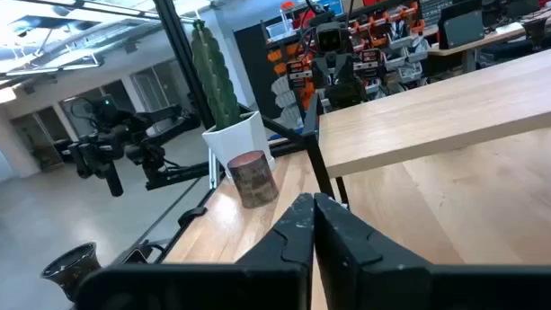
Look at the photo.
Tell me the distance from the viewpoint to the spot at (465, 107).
Its depth is about 10.6 inches.
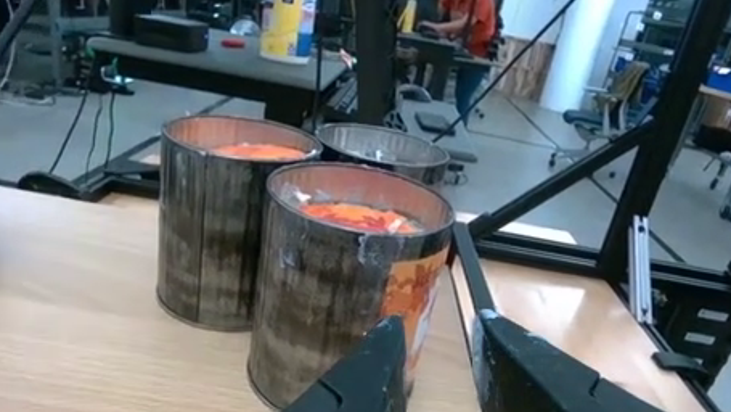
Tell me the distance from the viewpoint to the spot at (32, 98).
Its depth is about 161.1 inches.
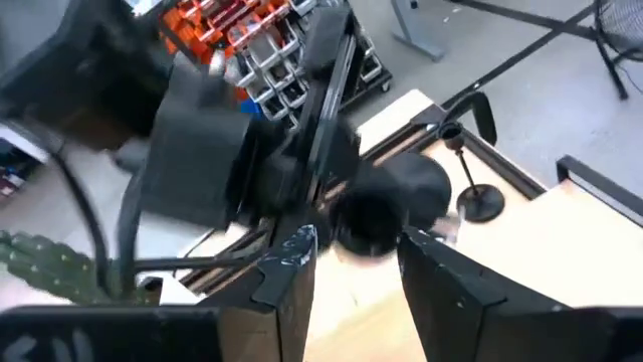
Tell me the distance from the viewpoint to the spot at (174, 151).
Its depth is about 4.9 inches.
